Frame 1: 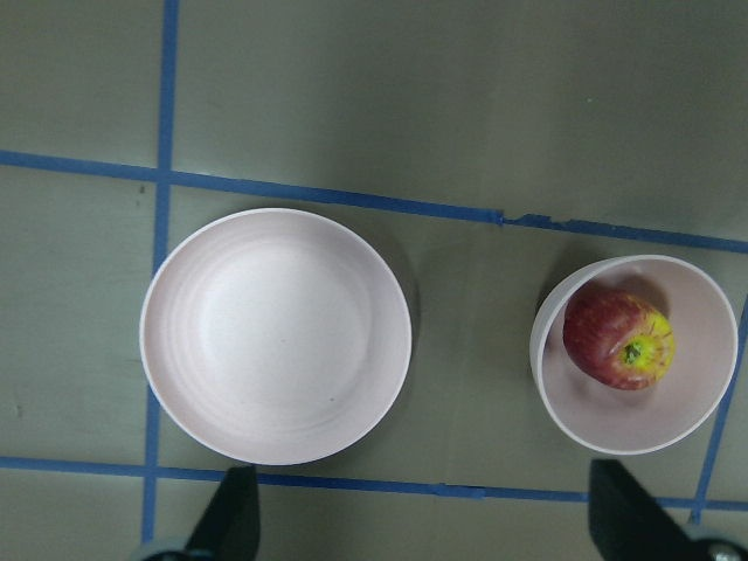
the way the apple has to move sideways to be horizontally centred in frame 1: left.
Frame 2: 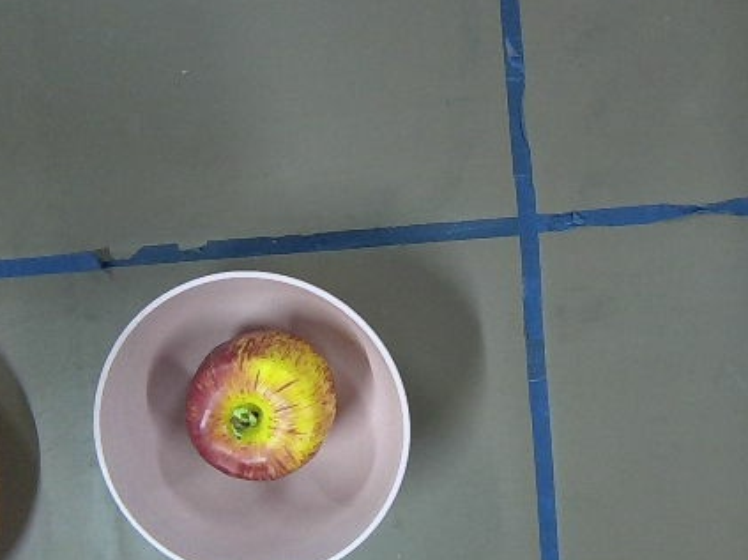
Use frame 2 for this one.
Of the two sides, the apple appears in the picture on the left.
